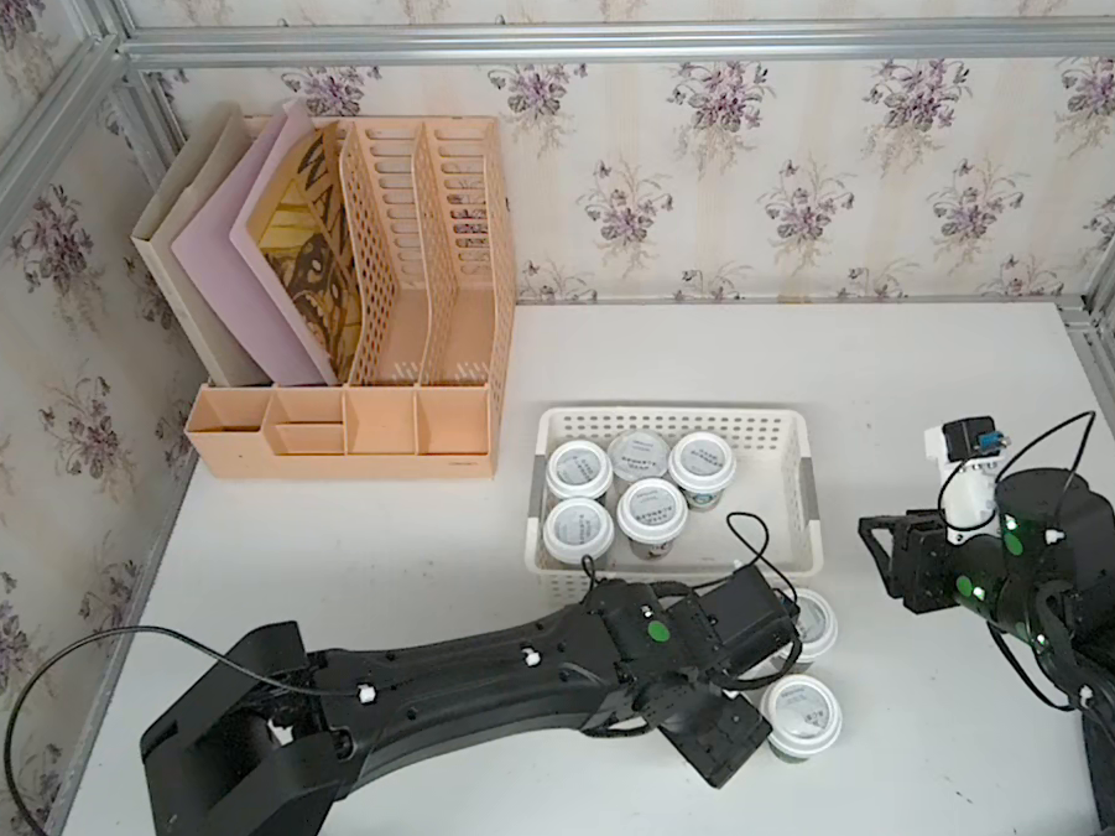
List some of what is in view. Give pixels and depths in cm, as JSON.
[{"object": "beige folder", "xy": [218, 145], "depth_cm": 95.5}, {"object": "yellow black patterned book", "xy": [301, 232], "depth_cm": 99.5}, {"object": "pink folder", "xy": [214, 243], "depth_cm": 88.5}]
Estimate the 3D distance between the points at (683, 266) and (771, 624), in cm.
69.5
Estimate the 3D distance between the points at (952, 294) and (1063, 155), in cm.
23.5
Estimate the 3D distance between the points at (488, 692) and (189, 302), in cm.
61.8
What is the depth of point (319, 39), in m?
0.97
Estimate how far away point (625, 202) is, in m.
1.16
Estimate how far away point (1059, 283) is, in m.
1.27
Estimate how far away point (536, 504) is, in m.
0.94
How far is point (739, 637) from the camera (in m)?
0.62
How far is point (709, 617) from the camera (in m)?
0.62
